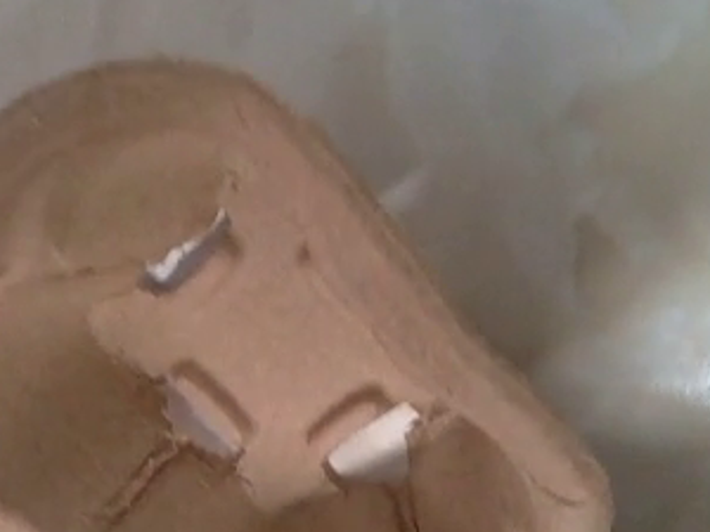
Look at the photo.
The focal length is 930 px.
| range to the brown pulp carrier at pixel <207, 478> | 17.0 cm |
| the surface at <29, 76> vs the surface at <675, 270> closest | the surface at <675, 270> |
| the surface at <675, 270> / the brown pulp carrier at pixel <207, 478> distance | 8.8 cm |
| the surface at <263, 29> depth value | 15.4 cm |
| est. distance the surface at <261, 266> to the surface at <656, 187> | 6.4 cm |
